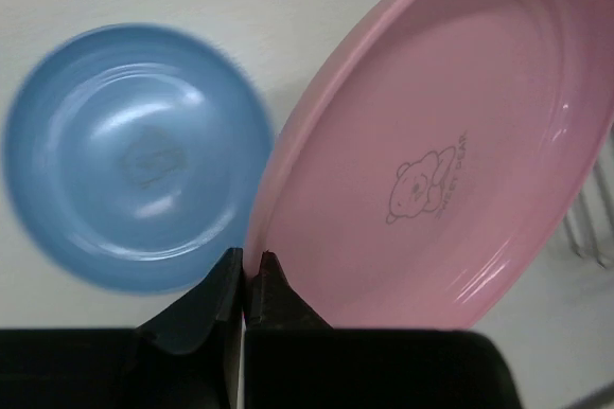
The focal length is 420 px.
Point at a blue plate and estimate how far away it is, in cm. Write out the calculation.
Position in the image: (139, 140)
Opposite edges: (95, 283), (170, 29)
Apparent span = √((170 - 95)² + (283 - 29)²) = 265 px
Real span ≈ 19.9 cm
Depth = focal length × real span / apparent span = 420 × 19.9 / 265 = 31.5 cm
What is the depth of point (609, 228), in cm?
40.2
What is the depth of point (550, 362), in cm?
40.6
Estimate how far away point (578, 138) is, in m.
0.202
